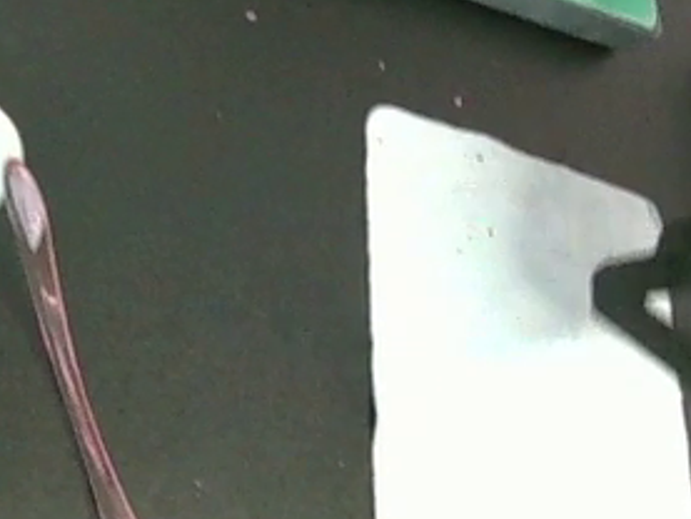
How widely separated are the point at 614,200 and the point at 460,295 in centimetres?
9.5

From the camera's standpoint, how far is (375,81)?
29.1 cm

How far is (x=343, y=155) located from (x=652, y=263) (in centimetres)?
8.8

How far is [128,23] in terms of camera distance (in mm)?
240

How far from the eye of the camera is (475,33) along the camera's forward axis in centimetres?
32.7

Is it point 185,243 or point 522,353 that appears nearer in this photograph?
point 185,243

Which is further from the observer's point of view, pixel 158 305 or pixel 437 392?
pixel 437 392

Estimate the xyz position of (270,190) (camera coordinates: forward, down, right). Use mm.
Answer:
(255, -18, -20)

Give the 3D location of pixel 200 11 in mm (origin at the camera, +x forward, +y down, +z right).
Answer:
(255, -65, -38)

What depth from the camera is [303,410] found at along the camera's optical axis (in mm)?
244

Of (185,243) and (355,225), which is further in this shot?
(355,225)

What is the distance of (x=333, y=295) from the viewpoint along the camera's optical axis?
25.9cm

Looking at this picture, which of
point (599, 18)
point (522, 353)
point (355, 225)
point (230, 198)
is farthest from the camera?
point (599, 18)

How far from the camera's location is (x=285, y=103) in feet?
0.872

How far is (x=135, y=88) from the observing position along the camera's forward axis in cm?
23.6

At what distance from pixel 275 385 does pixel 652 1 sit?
0.733 ft

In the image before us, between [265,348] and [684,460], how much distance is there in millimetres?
173

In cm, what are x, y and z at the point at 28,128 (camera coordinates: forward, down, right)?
(21.6, -2.9, -7.1)

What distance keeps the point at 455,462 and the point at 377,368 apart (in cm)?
3.6

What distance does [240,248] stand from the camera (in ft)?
0.802

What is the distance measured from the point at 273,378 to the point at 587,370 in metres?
0.123

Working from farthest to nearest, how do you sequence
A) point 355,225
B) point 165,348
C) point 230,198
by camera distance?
point 355,225, point 230,198, point 165,348

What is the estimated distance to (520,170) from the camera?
1.060 feet
